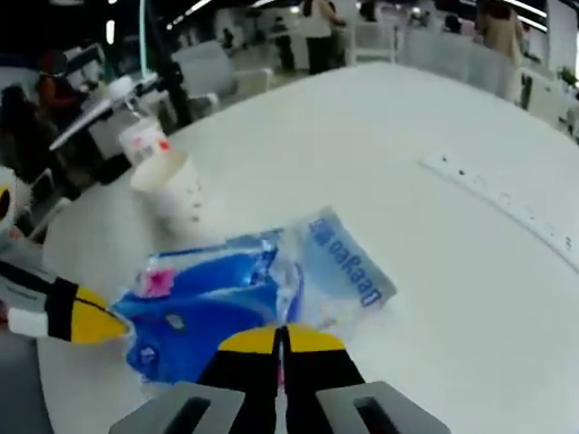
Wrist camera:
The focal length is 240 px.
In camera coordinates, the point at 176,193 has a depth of 201 millimeters.
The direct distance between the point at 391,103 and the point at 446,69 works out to 2012 millimeters.
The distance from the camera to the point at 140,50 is 317 millimeters.
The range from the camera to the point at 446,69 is 1552 millimeters.
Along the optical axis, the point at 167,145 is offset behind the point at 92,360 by 107 millimeters.
